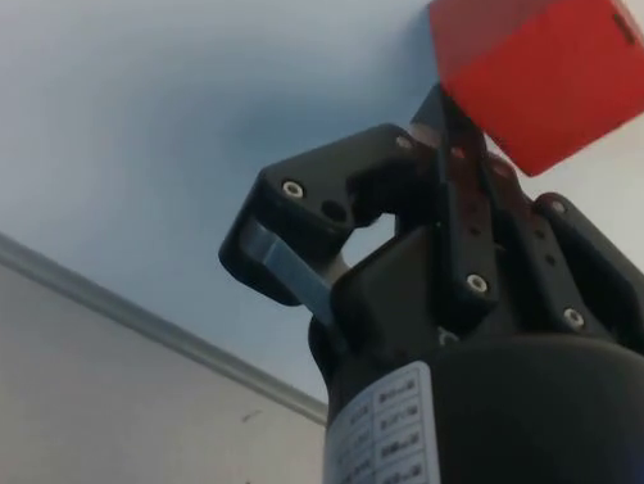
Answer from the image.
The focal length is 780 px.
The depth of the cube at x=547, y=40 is 200 millimeters.
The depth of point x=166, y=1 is 273 millimeters.
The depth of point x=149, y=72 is 294 millimeters.
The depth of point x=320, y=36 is 279 millimeters.
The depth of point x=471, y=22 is 234 millimeters.
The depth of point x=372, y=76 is 290 millimeters.
